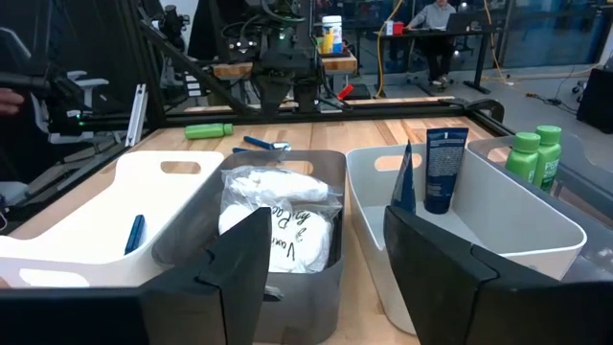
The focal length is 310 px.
length of the small dark tube (inches) = 4
the small dark tube depth (from camera) (inches) = 14
